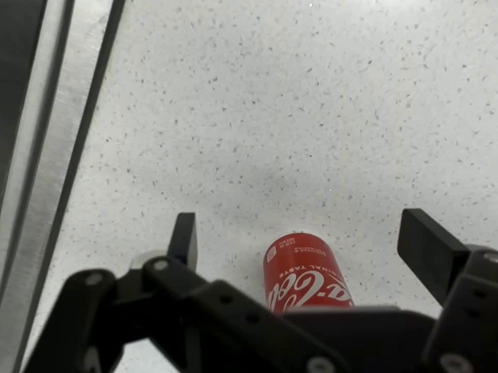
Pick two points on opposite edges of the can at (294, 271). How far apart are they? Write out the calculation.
Actual size: about 5.4 cm
Opposite edges: (263, 274), (338, 268)
Size in the image = sqrt((338 - 263)^2 + (274 - 268)^2) = 75 px
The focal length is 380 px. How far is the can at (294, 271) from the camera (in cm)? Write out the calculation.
Distance from the camera = focal length * actual size / size in the image = 380 * 5.4 / 75 = 27.4 cm
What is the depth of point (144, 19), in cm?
24.9
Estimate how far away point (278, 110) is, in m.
0.27
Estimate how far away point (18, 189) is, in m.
0.28
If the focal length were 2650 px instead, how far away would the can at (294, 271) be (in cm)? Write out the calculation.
Distance from the camera = focal length * actual size / size in the image = 2650 * 5.4 / 75 = 190.8 cm
